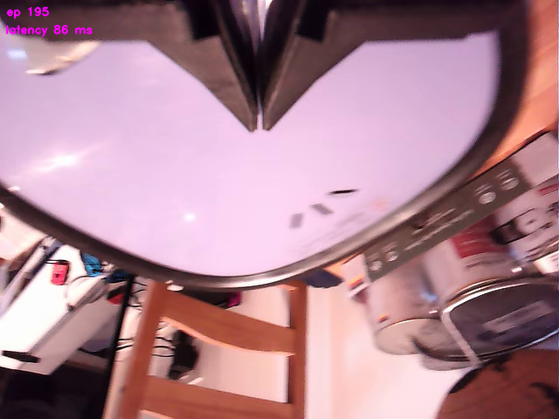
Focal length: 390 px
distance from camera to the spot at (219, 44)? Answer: It's about 7.9 cm away.
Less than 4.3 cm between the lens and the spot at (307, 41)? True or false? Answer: false
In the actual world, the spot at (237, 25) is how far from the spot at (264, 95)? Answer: It comes to 2.3 cm.
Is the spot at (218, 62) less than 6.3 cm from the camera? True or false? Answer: false
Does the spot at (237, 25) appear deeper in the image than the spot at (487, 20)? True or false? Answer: true
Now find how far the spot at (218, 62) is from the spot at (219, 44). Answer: Roughly 0.8 cm.
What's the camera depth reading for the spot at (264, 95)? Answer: About 11.3 cm from the camera.
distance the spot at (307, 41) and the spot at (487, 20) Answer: My estimate is 3.4 cm.
